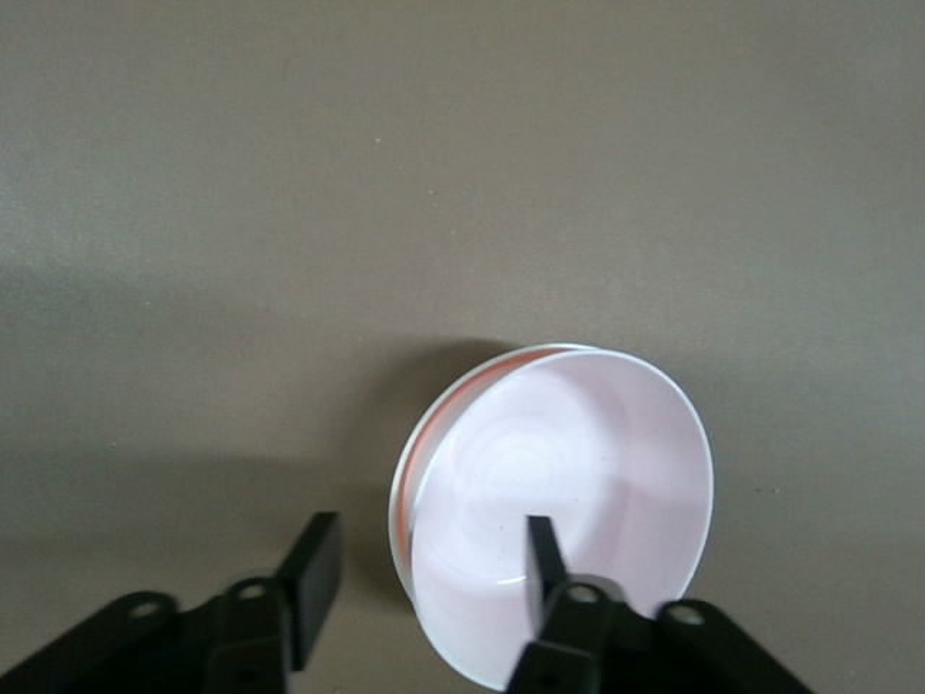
Operator question: is the white bowl at pixel <575, 434> on the right of the gripper?
yes
how far forward along the tool axis is the white bowl at pixel <575, 434> relative to the finger tips
[cm]
6.7
